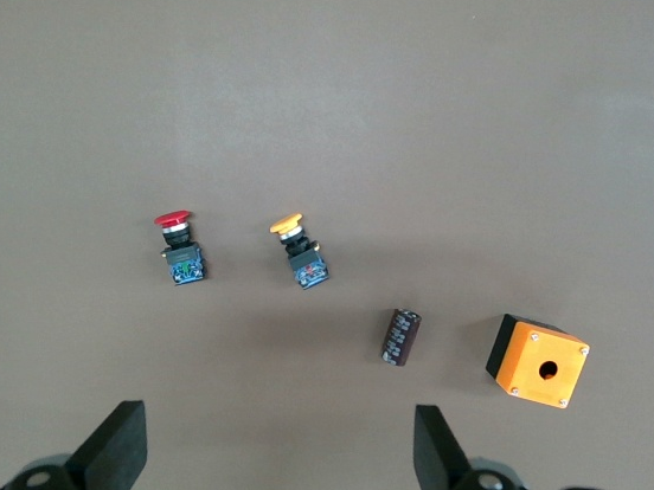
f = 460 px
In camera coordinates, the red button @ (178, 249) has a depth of 500 millimeters.
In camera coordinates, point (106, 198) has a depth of 511 millimeters.
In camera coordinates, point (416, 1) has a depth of 495 millimeters.
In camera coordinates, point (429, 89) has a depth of 511 millimeters.
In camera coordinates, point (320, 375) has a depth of 558 millimeters.
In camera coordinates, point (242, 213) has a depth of 523 millimeters.
